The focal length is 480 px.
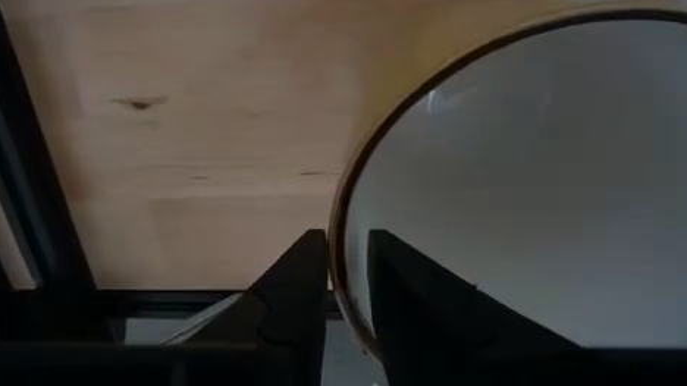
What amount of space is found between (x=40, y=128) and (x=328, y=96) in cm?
14.8

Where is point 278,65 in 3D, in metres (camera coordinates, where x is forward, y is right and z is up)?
(0.209, -0.030, 0.057)

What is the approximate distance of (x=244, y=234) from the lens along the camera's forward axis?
0.256 metres

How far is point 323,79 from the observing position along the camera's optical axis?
0.211 metres

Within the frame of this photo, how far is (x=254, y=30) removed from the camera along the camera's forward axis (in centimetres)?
20.2

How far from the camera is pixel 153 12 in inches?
7.87

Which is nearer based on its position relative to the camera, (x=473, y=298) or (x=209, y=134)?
(x=473, y=298)

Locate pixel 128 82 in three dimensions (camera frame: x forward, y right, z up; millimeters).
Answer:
(216, -103, 52)

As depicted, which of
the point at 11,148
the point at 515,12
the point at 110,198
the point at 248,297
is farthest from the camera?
the point at 110,198

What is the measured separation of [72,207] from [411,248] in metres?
0.227

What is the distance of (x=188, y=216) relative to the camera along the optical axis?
0.828 ft

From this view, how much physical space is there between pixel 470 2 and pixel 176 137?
0.147 m

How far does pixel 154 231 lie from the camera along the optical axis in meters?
0.258

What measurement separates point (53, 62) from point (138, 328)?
5.93 inches

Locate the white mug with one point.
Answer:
(565,198)

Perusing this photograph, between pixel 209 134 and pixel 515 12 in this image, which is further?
pixel 209 134

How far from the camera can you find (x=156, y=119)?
225 millimetres

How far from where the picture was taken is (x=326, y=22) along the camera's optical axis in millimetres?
199
